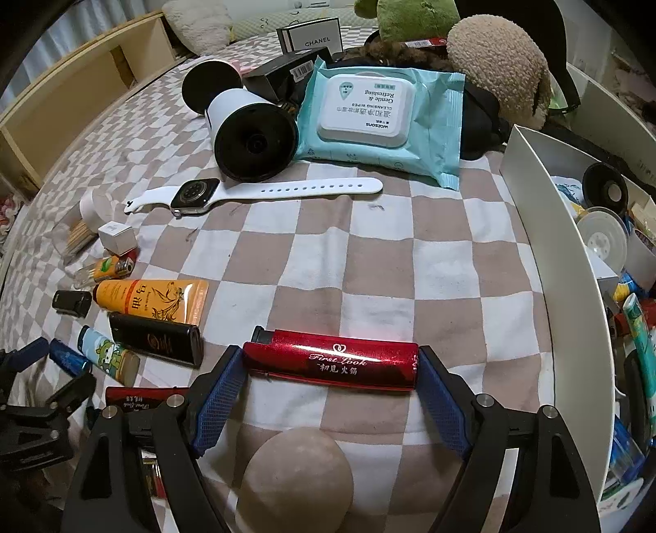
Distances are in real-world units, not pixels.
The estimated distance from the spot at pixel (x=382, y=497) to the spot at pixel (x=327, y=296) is 10.6 cm.
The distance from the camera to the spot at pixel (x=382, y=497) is 8.2 cm.
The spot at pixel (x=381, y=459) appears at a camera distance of 9.2 cm.
